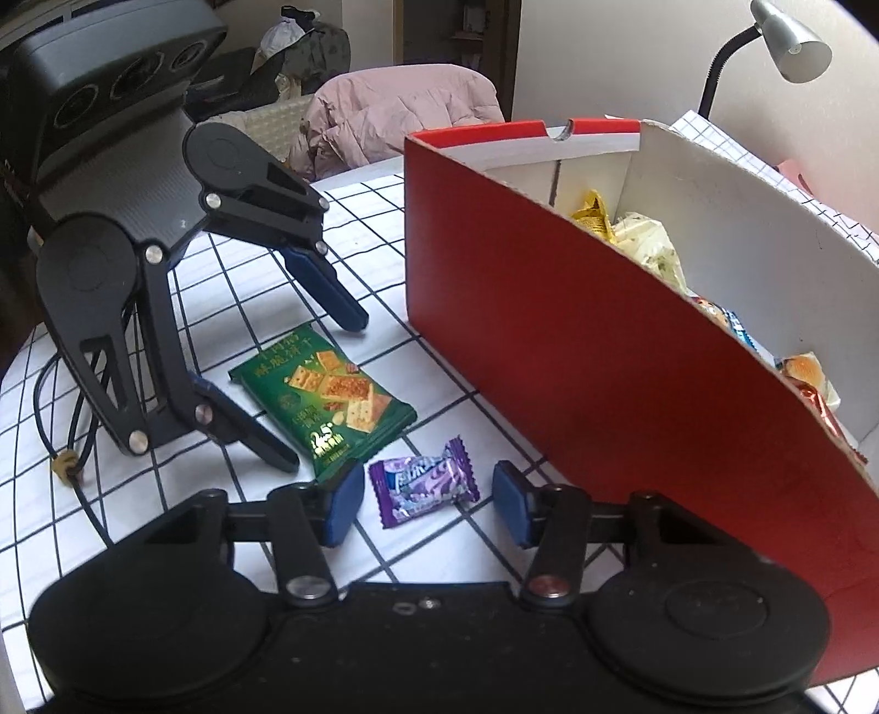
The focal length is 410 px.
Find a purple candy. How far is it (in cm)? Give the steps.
Position in the image: (423, 482)
Edges: (376, 497), (472, 468)
Size in pixels = √((472 − 376)² + (497 − 468)²) = 100 px
Actual size ≈ 4.0 cm
Distance from the camera = focal length × actual size / size in pixels = 410 × 4.0 / 100 = 16.4 cm
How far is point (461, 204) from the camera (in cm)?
13.6
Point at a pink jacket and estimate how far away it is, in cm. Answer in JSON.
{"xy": [396, 110], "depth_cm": 84.0}
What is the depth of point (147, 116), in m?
0.110
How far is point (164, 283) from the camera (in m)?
0.125
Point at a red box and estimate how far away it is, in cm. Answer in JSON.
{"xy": [577, 351], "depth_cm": 12.3}
